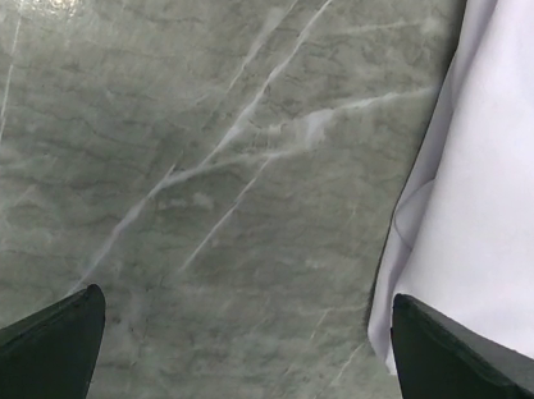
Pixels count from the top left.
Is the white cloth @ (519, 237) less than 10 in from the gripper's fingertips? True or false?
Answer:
True
